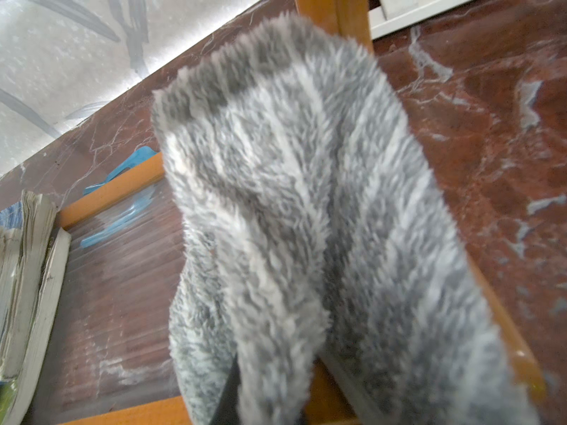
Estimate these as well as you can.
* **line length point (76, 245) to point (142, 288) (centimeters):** 11.0
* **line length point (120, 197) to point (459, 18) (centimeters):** 29.5
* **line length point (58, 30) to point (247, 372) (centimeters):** 44.8
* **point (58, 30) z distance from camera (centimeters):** 28.3
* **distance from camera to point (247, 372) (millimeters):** 58
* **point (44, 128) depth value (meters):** 0.371
